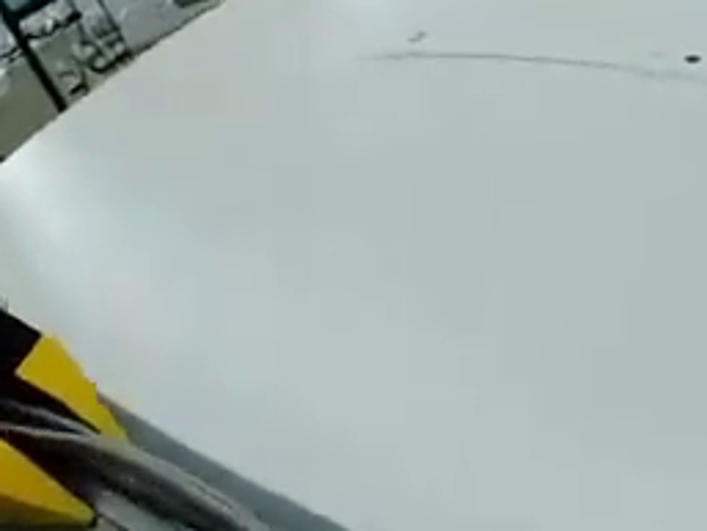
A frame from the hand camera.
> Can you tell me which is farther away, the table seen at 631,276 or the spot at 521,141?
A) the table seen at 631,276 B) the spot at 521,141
B)
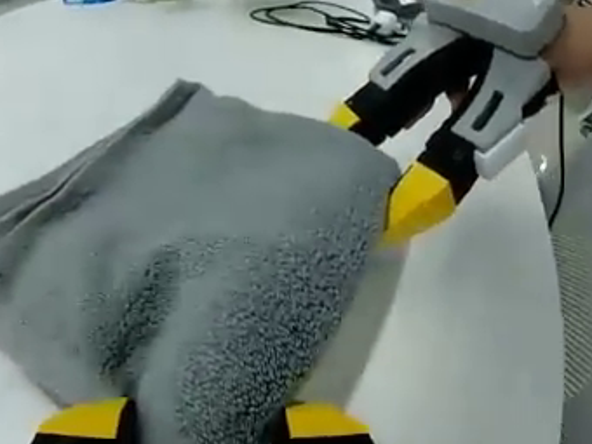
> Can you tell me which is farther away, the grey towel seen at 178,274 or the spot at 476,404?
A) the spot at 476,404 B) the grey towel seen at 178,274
A)
